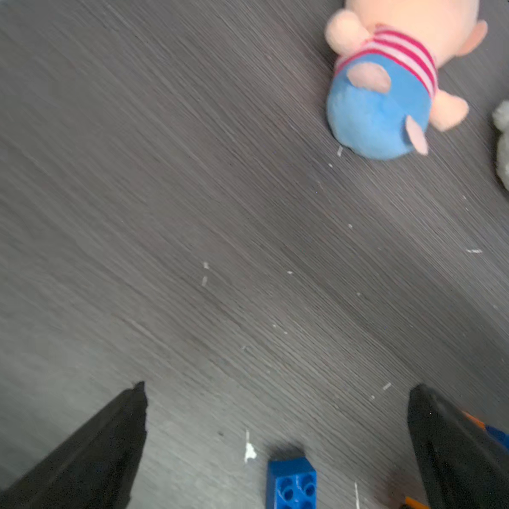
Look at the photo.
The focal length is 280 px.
Seen from the hand camera, aiming at the striped plush doll at (387, 79) calls for a shift up.
Looking down the gripper's axis, the fingertips are behind the blue lego brick at (292, 482) by 0.043m.
Projected onto the approach axis, the distance from the fingertips to the striped plush doll at (387, 79) comes to 0.158m.
